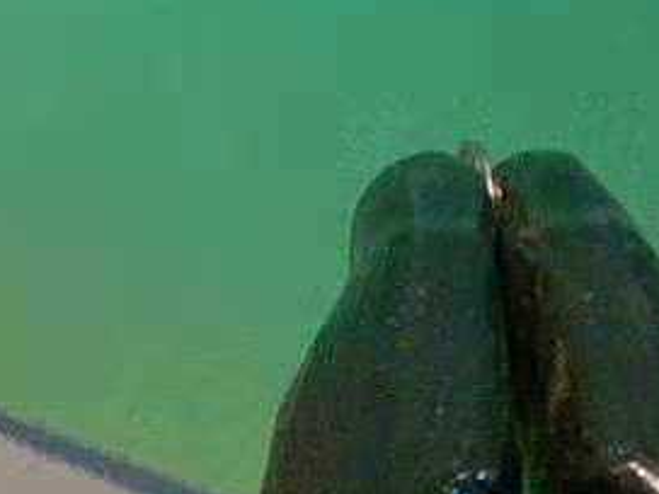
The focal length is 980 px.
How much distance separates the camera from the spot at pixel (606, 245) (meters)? 0.075 m
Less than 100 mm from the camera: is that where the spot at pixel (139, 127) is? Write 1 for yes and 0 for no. 0
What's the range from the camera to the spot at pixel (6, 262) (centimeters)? 32.4 cm
